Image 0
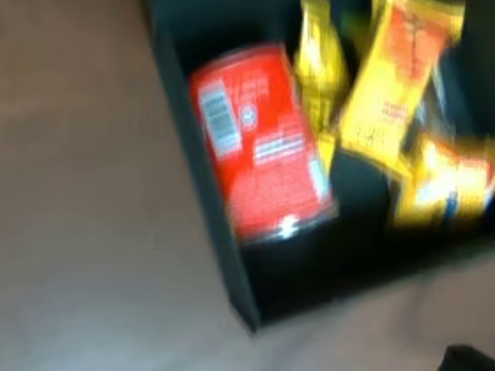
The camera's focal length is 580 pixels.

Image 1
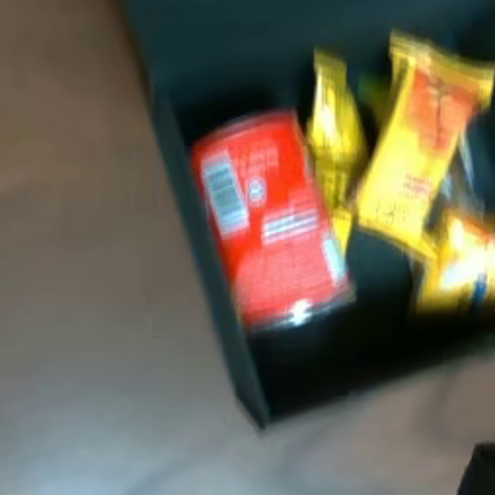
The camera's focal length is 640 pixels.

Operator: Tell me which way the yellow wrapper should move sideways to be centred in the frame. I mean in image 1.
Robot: Left
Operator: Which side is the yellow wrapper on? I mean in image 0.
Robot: Right
